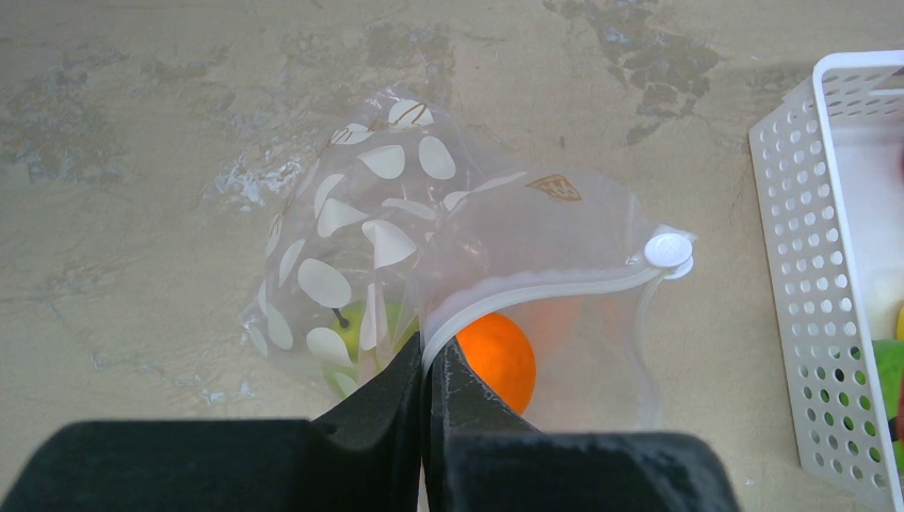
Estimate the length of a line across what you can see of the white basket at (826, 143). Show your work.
Actual span ≈ 28.1 cm
Edge pixels: (826, 57), (826, 480)
Span in the image = 480 - 57 = 423 px
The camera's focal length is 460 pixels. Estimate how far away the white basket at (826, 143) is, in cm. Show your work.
Distance = focal length · actual span / span in the image = 460 · 28.1 / 423 = 30.6 cm
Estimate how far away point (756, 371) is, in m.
0.345
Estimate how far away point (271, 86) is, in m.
0.374
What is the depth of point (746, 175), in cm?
37.0
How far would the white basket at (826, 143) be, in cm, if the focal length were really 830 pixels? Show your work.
Distance = focal length · actual span / span in the image = 830 · 28.1 / 423 = 55.1 cm
